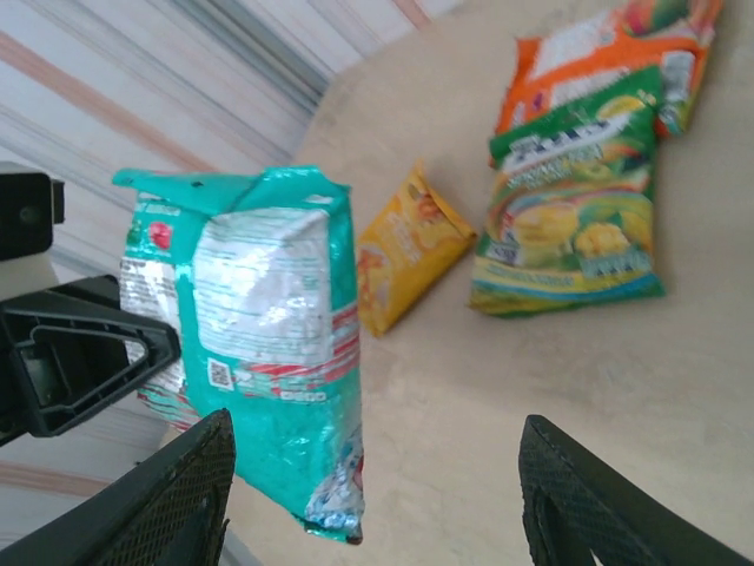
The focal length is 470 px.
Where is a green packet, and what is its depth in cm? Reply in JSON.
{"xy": [567, 242], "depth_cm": 29.8}
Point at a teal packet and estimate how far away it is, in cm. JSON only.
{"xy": [239, 260], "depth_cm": 15.8}
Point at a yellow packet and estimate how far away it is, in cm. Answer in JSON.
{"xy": [417, 236], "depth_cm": 42.7}
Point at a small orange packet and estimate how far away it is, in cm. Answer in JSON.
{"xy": [587, 56], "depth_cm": 35.8}
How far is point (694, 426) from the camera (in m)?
0.230
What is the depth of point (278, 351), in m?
0.161
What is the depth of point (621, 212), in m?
0.277
